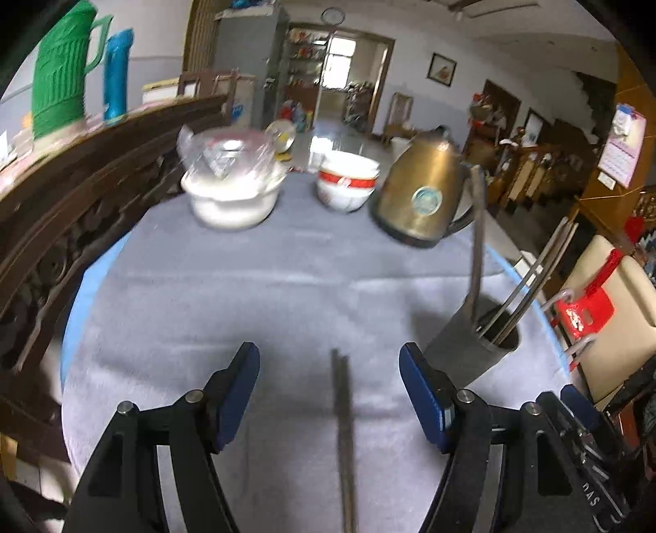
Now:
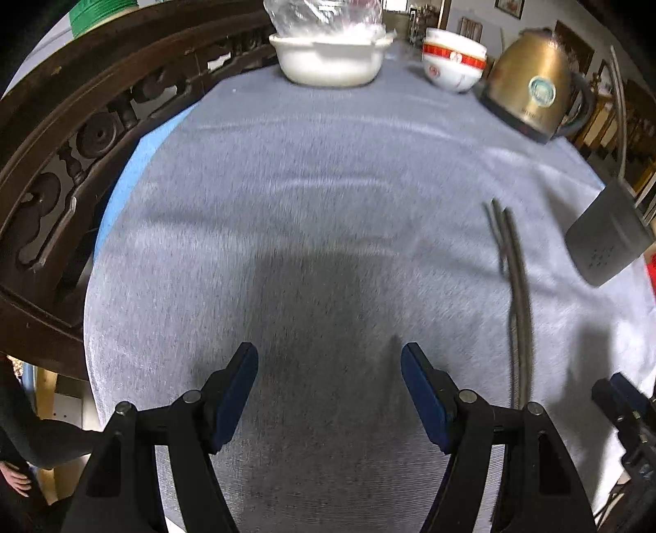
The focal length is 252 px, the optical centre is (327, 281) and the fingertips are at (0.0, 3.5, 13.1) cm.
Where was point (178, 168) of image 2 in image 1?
[114, 316]
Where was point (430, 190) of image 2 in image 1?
[284, 349]
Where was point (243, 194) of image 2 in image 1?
[157, 354]
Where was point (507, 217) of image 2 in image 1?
[345, 363]
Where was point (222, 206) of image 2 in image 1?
[145, 361]
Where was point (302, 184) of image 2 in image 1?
[193, 349]
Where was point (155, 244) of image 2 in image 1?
[105, 382]
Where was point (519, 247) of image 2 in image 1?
[351, 388]
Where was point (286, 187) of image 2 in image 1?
[183, 350]
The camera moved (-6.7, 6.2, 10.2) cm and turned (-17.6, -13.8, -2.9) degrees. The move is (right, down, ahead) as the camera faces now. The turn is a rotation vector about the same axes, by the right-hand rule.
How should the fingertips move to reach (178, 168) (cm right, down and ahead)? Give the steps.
In image 1: (114, 316)
Lens distortion: too large to triangulate
Depth: about 19.8 cm
Right of the camera: about -14.6 cm
Down from the camera: about -11.1 cm
From the fingertips = (right, down, depth) - fingertips = (-14.6, -11.1, 19.8) - (0.0, 3.5, 13.1) = (-14.6, -14.6, 6.7) cm
Between the fingers? no
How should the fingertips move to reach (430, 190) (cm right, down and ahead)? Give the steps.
In image 1: (284, 349)
Lens distortion: too large to triangulate
Depth: about 18.8 cm
Right of the camera: about 8.6 cm
Down from the camera: about -7.6 cm
From the fingertips = (right, down, depth) - fingertips = (8.6, -7.6, 18.8) - (0.0, 3.5, 13.1) = (8.6, -11.1, 5.7) cm
Between the fingers? no
